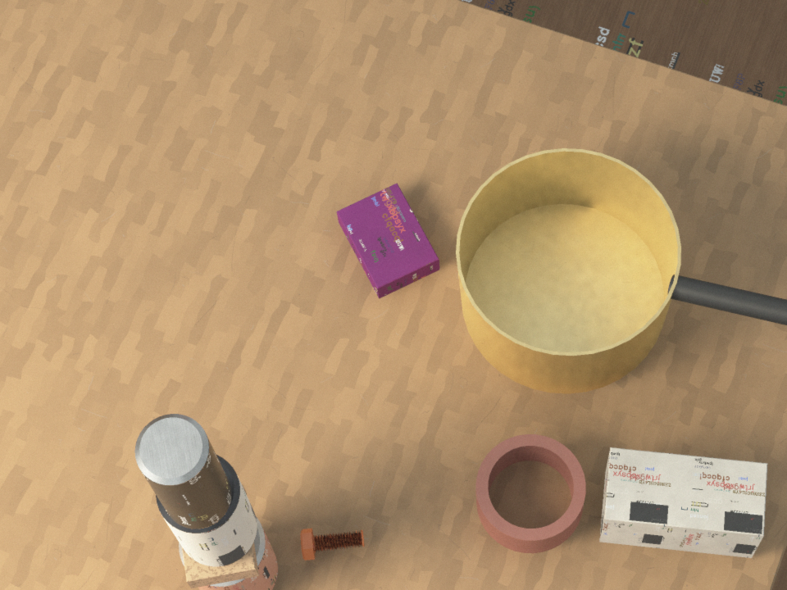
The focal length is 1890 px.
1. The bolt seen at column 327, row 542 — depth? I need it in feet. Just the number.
5.6
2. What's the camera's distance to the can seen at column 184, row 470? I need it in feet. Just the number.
4.4
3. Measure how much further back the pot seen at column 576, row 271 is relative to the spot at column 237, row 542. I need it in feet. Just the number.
0.9
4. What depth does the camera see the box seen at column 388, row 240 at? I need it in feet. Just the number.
5.9
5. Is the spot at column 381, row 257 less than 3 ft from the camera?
No
